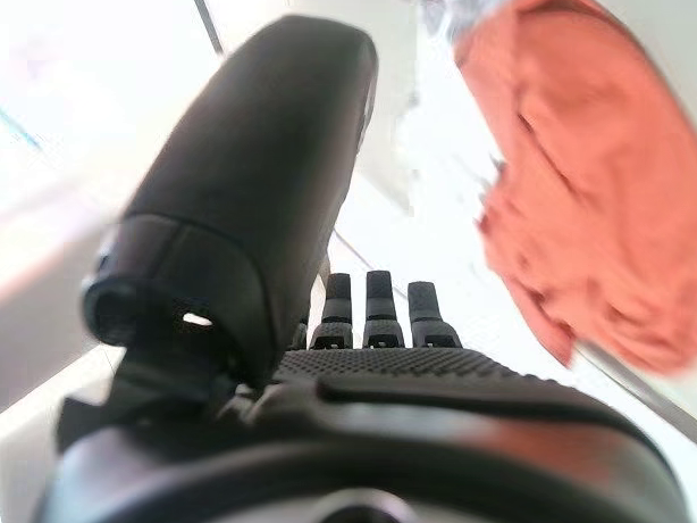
more remote of the surface at (672, 450) and the surface at (174, 347): the surface at (672, 450)
the surface at (177, 413) depth value: 0.049 m
more remote of the surface at (248, 450) and the surface at (444, 272): the surface at (444, 272)
closest between the surface at (375, 288) and the surface at (414, 271): the surface at (375, 288)
est. distance the surface at (444, 272) to the surface at (248, 450): 0.505 m
